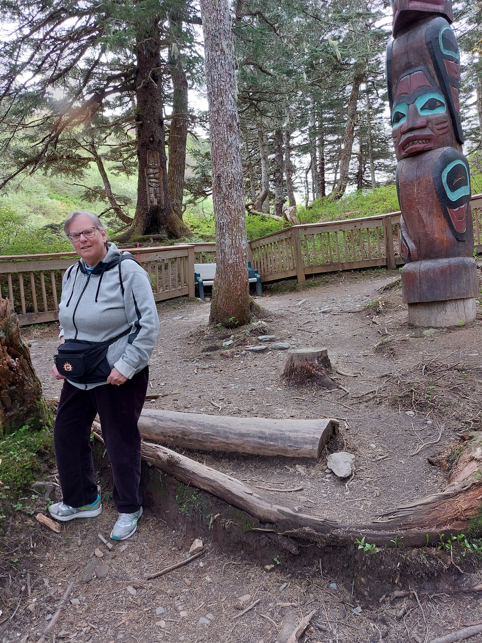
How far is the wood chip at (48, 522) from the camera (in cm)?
260.2
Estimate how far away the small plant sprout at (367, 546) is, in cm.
199.8
